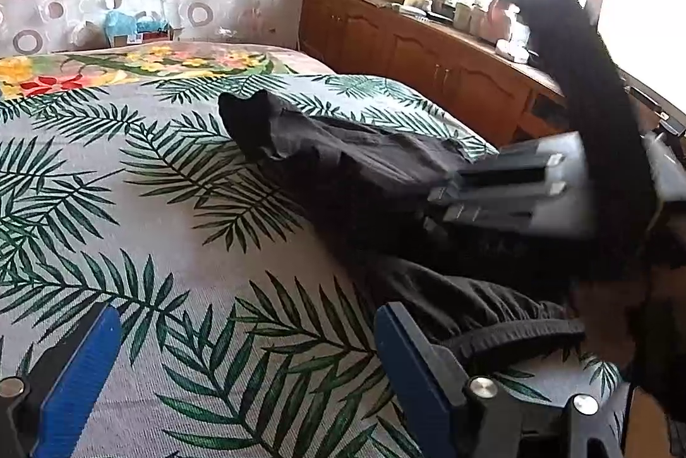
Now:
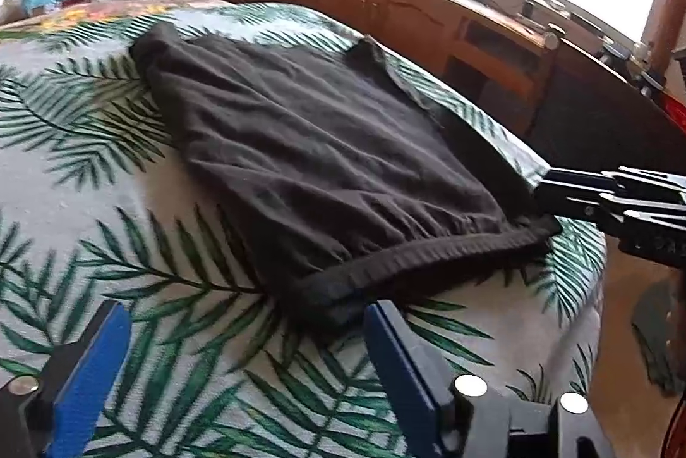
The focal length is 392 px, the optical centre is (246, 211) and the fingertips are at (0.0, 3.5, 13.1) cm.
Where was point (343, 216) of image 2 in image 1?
[456, 299]
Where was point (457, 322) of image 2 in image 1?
[527, 387]
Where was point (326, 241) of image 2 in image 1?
[444, 319]
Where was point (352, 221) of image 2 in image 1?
[462, 303]
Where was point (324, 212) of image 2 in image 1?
[443, 294]
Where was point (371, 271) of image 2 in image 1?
[475, 344]
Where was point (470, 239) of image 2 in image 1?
[542, 322]
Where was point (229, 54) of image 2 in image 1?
[343, 130]
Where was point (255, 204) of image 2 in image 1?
[392, 283]
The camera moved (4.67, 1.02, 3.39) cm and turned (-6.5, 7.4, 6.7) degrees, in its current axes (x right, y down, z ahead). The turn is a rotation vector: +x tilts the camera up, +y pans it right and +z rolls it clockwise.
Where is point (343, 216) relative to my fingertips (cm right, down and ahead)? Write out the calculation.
Match in image 1: (456, 299)
Lens distortion: too large to triangulate
Estimated depth ≈ 16.0 cm
Right of the camera = (x - centre x) × depth / focal length = (343 - 246) × 16.0 / 392 = 4.0 cm
Down from the camera = (y - centre y) × depth / focal length = (216 - 211) × 16.0 / 392 = 0.2 cm
Offset = (right, down, depth) - fingertips = (4.0, 0.2, 16.0) - (0.0, 3.5, 13.1) = (4.0, -3.3, 2.9) cm
Would closing now pinch that exact spot? no
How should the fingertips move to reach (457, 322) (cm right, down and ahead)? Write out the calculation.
Match in image 1: (527, 387)
Lens distortion: too large to triangulate
Estimated depth ≈ 15.2 cm
Right of the camera ≈ 9.4 cm
Down from the camera ≈ 5.0 cm
Offset = (right, down, depth) - fingertips = (9.4, 5.0, 15.2) - (0.0, 3.5, 13.1) = (9.4, 1.5, 2.1) cm
Would closing now pinch that exact spot? no
